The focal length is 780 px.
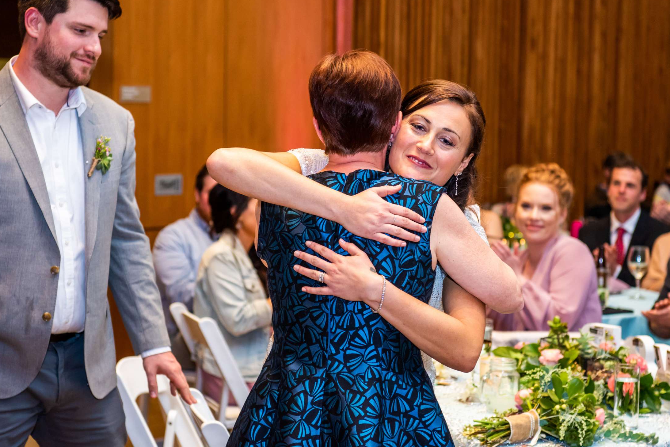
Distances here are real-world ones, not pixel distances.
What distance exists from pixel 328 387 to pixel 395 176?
437mm

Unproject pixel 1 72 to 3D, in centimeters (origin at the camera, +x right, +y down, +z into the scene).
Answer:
(-93, -42, 218)

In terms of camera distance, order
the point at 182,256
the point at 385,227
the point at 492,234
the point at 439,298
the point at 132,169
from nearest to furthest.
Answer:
the point at 385,227 < the point at 439,298 < the point at 132,169 < the point at 182,256 < the point at 492,234

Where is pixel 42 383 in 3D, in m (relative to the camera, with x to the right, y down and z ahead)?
(-0.80, 0.44, 2.13)

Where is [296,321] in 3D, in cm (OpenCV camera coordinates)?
(-8, 20, 155)

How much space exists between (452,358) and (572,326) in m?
2.43

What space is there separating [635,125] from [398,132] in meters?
7.63

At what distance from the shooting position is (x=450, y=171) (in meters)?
1.99

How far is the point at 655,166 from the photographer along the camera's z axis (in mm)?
9022

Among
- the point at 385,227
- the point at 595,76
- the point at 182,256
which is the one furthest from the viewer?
the point at 595,76

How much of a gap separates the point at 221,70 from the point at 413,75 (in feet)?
6.33

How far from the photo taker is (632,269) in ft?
15.2

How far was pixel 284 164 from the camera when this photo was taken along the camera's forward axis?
1.78 metres

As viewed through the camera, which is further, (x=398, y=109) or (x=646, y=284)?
(x=646, y=284)

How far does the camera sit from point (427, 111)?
1975 millimetres

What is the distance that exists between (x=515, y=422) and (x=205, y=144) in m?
4.29

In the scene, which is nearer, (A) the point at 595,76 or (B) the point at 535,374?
(B) the point at 535,374

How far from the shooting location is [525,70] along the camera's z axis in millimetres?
7979

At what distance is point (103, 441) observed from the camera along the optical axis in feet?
7.45

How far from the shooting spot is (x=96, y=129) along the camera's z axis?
2266 mm

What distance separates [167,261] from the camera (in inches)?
189

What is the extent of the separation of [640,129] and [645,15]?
4.21 ft
